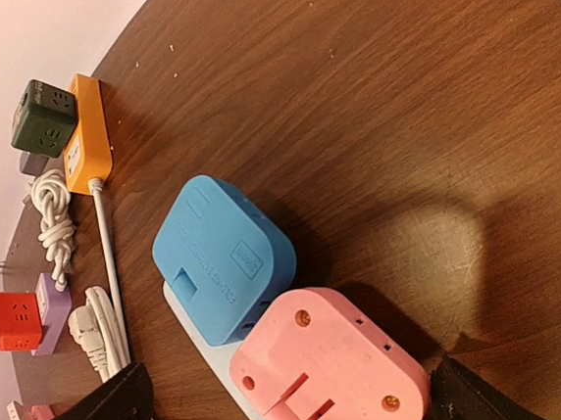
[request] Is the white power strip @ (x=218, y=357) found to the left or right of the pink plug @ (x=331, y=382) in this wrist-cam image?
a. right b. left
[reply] b
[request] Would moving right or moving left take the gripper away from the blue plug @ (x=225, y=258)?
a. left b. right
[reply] b
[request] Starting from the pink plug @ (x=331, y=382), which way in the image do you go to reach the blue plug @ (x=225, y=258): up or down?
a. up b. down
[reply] a
